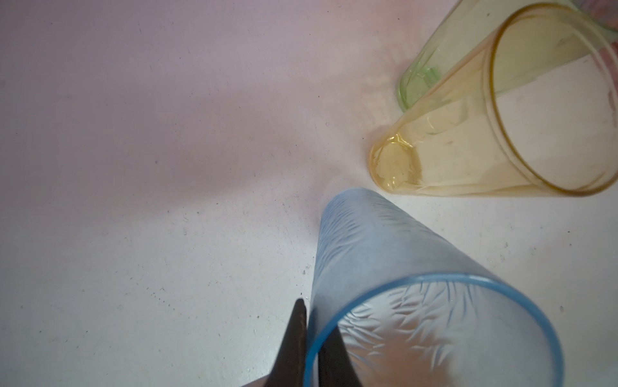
[request] i need the depth for the point at (519, 245)
(Unit: inches)
[reply] 9.9
[request] What distance is the point at (56, 80) from the camera at? (Unit: inches)
[reply] 7.1
[request] The point at (238, 232) and the point at (519, 245): distance? (Unit: inches)
[reply] 12.4
